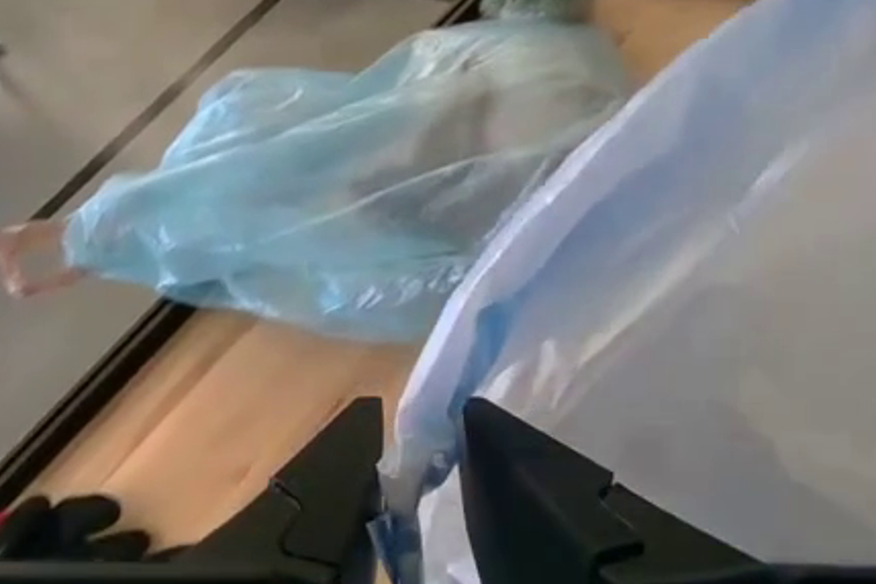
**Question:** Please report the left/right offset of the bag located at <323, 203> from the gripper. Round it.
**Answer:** 3 centimeters left

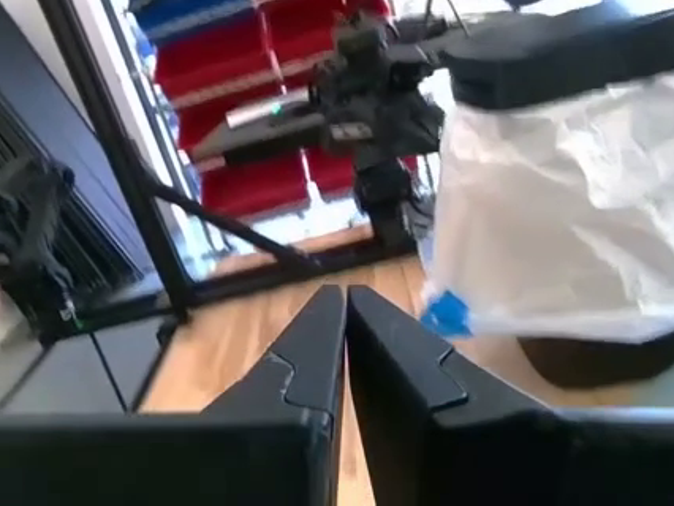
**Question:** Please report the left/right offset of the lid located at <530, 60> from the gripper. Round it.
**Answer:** 14 centimeters right

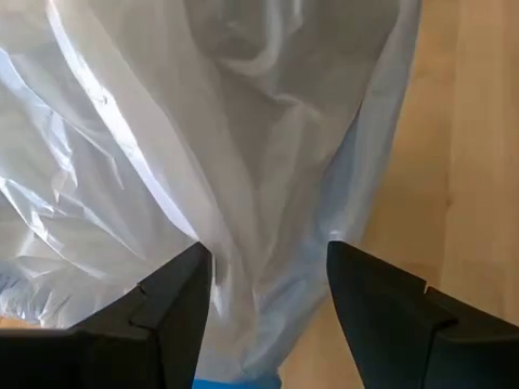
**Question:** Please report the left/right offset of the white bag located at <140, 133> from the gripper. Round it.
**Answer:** 4 centimeters left

